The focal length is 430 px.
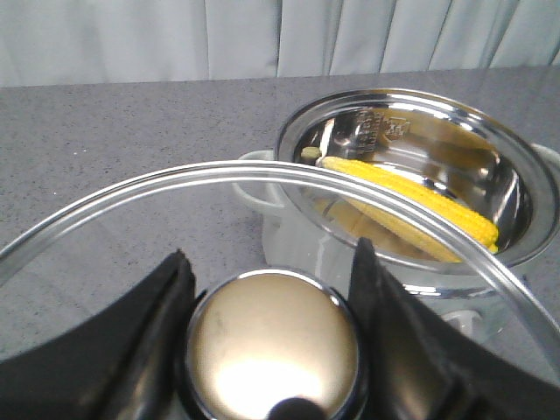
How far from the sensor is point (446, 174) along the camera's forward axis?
1.490ft

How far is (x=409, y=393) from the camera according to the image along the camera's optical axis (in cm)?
8.2

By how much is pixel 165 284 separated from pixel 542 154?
41.1 centimetres

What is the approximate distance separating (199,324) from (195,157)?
489 mm

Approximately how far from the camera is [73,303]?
15.64 inches

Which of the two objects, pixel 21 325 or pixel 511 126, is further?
pixel 511 126

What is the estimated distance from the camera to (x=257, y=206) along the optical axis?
1.120 ft

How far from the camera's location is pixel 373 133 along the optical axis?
1.525ft

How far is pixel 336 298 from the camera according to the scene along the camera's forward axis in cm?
10.5

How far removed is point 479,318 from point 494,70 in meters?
0.648

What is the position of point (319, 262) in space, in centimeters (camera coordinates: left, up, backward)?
(-3.2, -5.8, -34.7)

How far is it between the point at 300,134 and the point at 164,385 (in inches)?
12.36

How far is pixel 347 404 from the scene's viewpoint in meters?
0.088

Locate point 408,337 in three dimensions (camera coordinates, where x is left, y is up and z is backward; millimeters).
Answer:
(-25, -29, -86)

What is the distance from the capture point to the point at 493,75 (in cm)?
79.2

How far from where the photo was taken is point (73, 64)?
66.5 cm

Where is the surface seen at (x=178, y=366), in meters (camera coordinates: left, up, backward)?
(0.023, -0.039, -0.097)

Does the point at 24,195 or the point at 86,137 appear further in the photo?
the point at 86,137

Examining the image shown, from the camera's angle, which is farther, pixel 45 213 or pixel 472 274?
pixel 45 213

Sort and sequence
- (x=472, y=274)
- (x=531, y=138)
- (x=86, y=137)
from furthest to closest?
(x=531, y=138)
(x=86, y=137)
(x=472, y=274)

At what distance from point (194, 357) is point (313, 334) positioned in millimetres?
27

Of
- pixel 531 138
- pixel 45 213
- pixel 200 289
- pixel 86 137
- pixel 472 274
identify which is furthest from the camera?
pixel 531 138

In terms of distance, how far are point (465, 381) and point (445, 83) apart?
77.3cm
